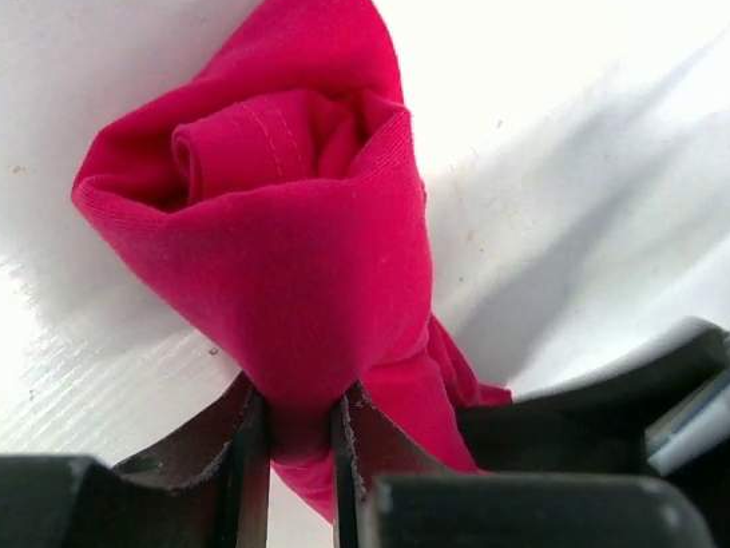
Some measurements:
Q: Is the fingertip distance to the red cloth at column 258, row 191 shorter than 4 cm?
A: no
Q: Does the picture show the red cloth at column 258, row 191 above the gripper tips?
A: yes
